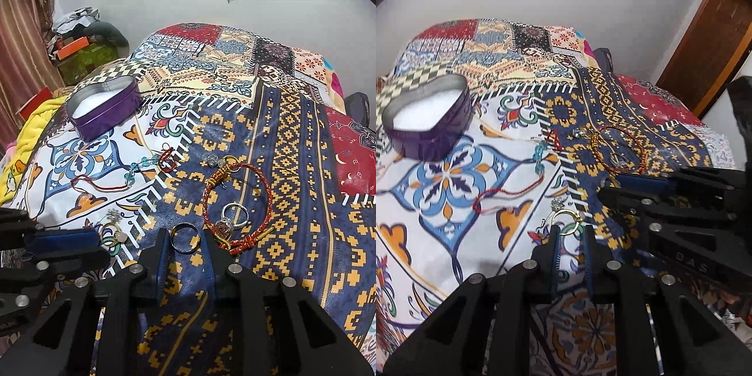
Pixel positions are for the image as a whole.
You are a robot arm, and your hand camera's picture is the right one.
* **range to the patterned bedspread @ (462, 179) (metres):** 0.118
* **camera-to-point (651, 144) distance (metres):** 0.179
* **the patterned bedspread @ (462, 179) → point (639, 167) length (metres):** 0.167
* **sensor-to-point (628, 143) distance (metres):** 0.192
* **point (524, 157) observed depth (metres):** 0.146
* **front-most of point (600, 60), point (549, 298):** point (549, 298)
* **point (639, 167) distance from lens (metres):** 0.174
